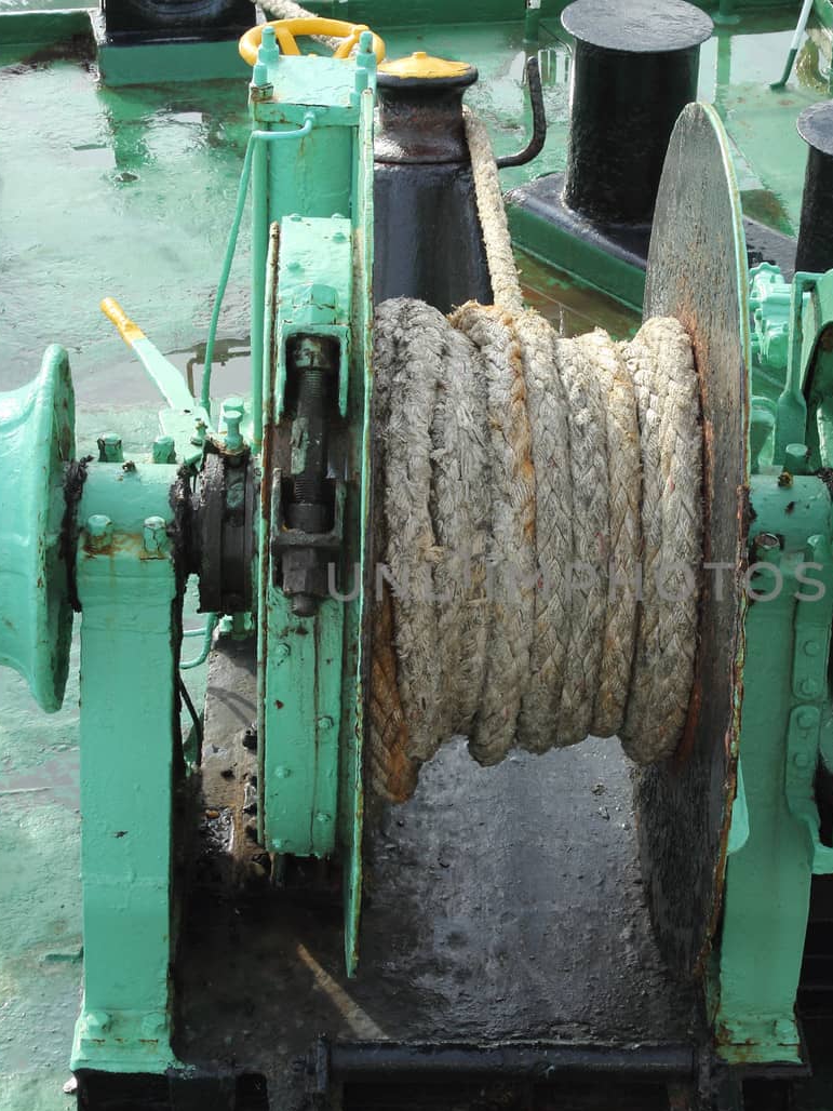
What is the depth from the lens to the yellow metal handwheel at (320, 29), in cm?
483.2
